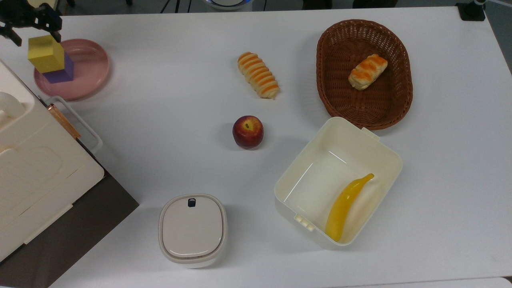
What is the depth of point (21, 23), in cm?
77.8
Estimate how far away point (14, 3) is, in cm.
71.1
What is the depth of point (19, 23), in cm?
77.8
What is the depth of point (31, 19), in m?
0.769
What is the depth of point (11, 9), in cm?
71.3
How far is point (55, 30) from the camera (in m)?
0.817
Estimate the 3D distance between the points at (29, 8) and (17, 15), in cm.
3.2
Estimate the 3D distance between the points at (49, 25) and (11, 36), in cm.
9.2
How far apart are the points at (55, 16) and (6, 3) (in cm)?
10.5
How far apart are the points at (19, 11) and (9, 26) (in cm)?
6.7
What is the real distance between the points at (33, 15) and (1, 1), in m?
0.071
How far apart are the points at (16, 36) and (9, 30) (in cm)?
5.0
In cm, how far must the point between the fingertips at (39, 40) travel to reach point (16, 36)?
4.6
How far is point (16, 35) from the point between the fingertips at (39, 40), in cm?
4.7
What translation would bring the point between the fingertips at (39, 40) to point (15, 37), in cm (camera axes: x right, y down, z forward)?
-4.1, -0.1, -2.3
